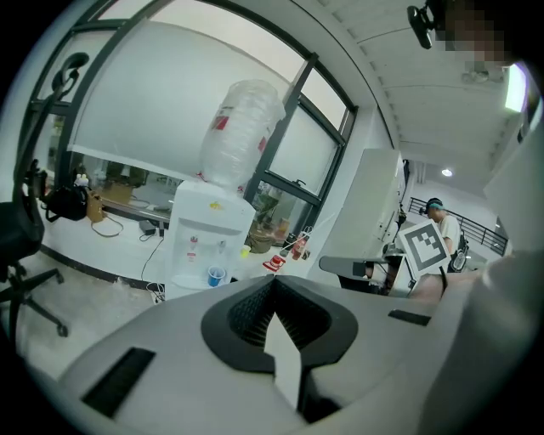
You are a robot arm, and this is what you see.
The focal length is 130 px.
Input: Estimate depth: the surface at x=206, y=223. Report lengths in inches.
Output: Roughly 17 in.
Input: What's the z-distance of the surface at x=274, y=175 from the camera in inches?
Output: It's about 45 in away.
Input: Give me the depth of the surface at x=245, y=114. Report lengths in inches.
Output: It's about 16 in away.
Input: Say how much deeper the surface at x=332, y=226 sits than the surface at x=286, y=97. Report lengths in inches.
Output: The surface at x=332, y=226 sits 17 in further back.
